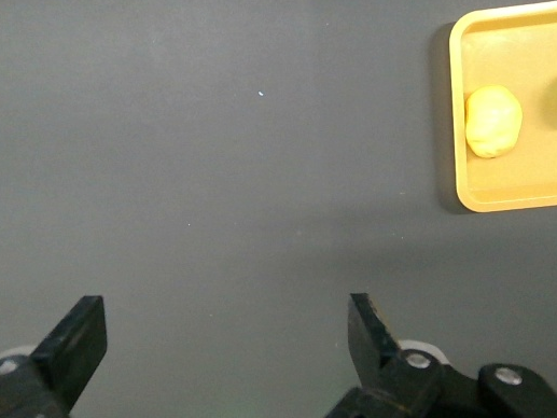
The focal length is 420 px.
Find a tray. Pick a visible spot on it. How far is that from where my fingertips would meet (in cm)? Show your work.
Where the fingertips would meet: pixel (228, 321), depth: about 16.4 cm
Tray: pixel (527, 49), depth: about 55.2 cm
Forward = object depth - fingertip depth = 55.2 - 16.4 = 38.8 cm
Right of the fingertips: about 37.5 cm
Down from the fingertips: about -21.6 cm
Distance = sqrt(forward^2 + right^2 + down^2) = sqrt(38.8^2 + 37.5^2 + (-21.6)^2) = 58.1 cm
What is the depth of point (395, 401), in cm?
8.5
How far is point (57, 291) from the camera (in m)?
0.64
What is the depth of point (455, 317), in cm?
61.6
